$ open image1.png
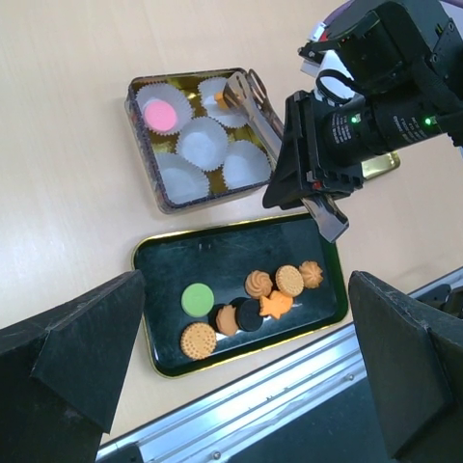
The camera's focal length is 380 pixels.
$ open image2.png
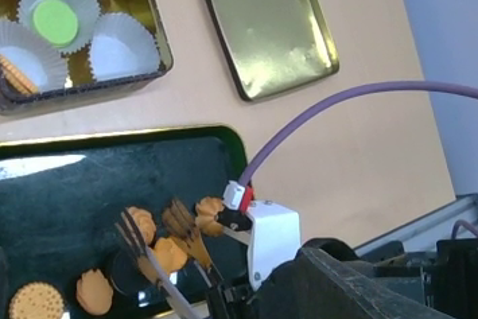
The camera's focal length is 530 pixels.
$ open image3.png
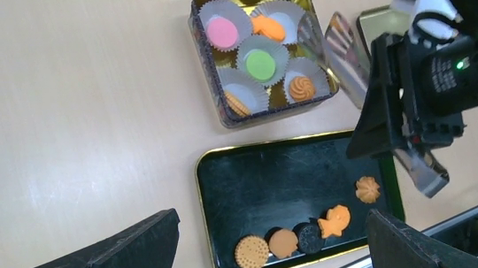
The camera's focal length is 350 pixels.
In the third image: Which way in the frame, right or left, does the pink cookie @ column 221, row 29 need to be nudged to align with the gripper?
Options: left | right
right
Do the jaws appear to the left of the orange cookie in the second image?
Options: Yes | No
No
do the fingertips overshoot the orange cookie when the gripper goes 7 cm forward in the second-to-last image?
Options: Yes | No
No
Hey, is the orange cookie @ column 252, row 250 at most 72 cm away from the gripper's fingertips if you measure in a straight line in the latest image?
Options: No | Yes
Yes
